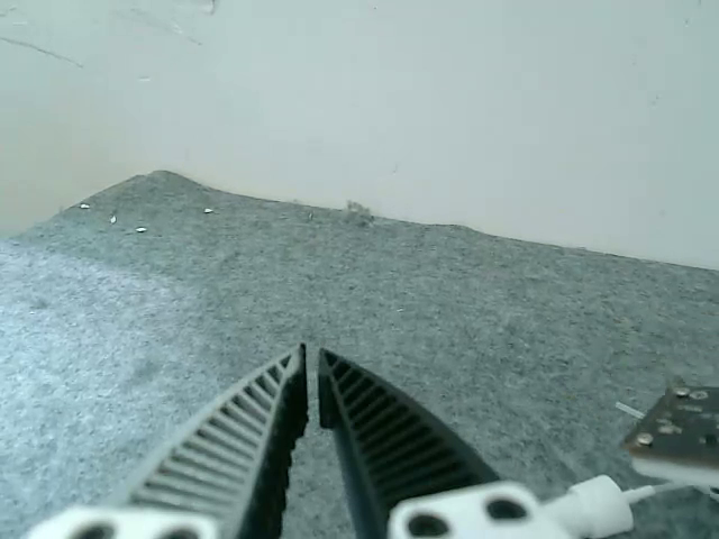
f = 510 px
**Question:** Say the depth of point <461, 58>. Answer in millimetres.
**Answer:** Approx. 437 mm

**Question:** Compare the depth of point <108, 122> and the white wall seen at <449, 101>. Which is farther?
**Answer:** Point <108, 122>

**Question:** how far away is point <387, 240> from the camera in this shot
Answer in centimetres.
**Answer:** Approx. 49.2 cm

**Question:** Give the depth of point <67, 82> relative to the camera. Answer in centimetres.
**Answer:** Approx. 57.3 cm

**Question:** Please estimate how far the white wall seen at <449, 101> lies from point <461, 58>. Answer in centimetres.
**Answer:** Approx. 3.8 cm

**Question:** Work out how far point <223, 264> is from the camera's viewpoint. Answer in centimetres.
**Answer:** Approx. 45.3 cm

